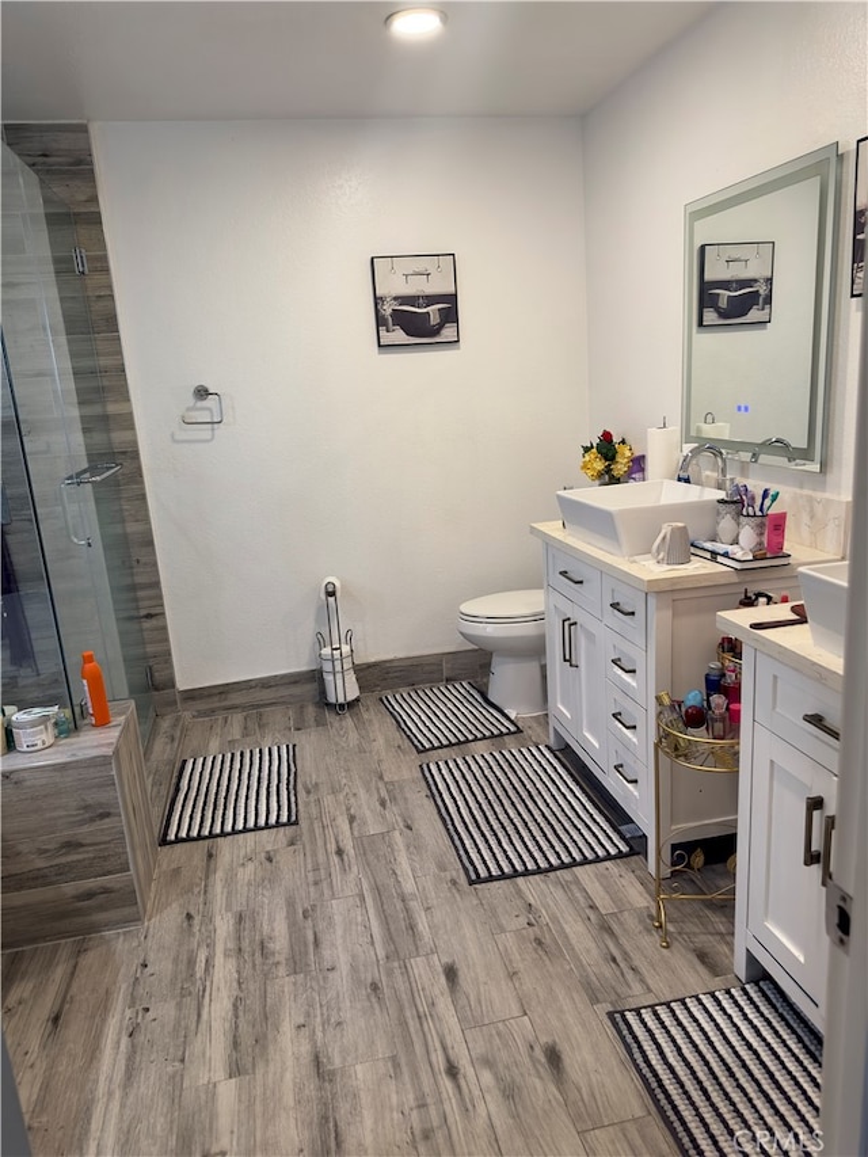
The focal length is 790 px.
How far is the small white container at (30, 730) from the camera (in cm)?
207.4
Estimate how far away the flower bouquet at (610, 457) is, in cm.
313.5
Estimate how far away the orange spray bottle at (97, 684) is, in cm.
218.8
